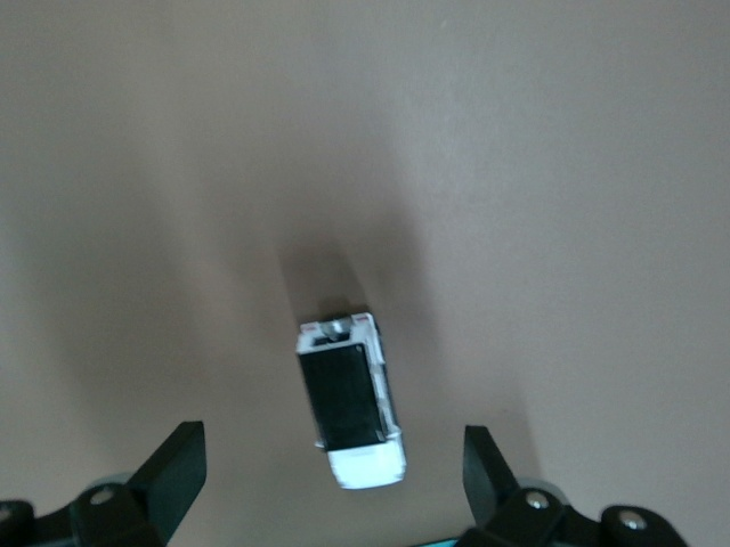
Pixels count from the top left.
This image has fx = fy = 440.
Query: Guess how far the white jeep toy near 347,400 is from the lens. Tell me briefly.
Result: It's about 270 mm away.
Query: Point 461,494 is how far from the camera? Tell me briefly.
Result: It's about 336 mm away.
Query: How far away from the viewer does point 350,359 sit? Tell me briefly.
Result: Roughly 263 mm.
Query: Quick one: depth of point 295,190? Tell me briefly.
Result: About 295 mm from the camera.
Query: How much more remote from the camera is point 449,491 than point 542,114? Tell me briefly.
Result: Looks like 61 mm.
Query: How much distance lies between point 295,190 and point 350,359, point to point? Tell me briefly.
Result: Estimated: 118 mm.
